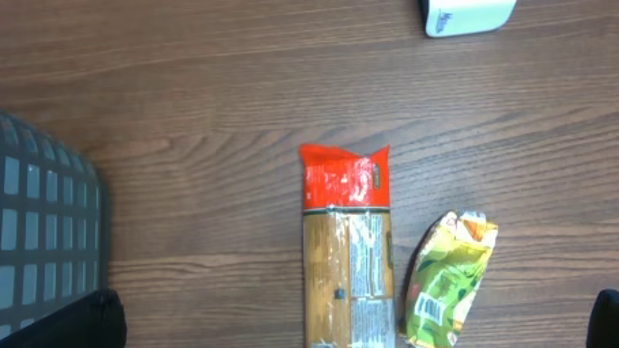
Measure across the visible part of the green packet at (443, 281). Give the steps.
Real size: about 6.1 cm
Opposite edges: (412, 270), (476, 294)
Size in the image = sqrt((476 - 412)^2 + (294 - 270)^2) = 68 px
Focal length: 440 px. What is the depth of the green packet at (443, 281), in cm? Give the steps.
Distance = focal length * real size / size in the image = 440 * 6.1 / 68 = 39.5 cm
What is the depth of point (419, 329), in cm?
37.6
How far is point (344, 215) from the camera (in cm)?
41.3
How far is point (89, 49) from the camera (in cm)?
49.1
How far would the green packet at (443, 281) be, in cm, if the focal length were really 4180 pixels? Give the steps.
Distance = focal length * real size / size in the image = 4180 * 6.1 / 68 = 375.0 cm
